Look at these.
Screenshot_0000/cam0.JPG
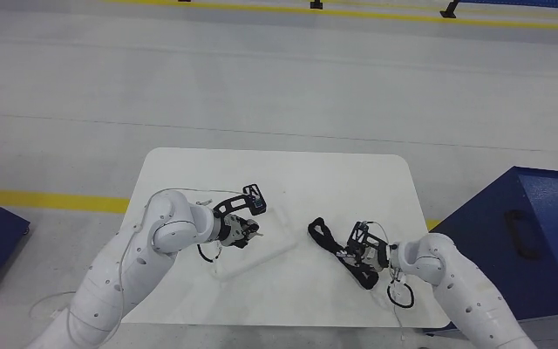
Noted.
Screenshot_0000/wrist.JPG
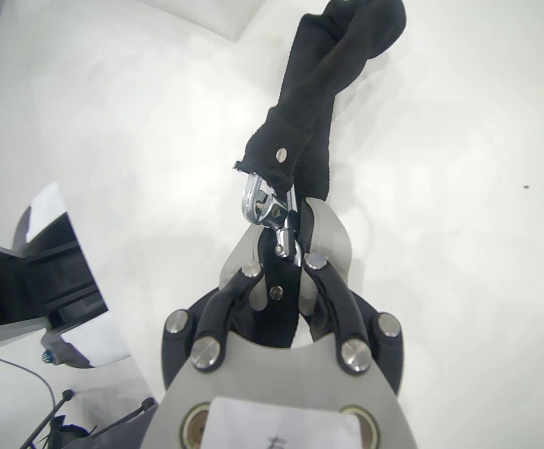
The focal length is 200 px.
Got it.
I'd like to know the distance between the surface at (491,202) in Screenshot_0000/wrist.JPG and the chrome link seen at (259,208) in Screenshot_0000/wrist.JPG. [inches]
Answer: 5.8 in.
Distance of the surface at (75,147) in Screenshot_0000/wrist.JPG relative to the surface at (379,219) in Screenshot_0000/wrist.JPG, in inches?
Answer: 10.9 in.
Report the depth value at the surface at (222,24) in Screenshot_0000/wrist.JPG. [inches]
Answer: 5.8 in.
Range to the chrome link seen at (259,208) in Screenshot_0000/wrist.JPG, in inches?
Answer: 3.5 in.
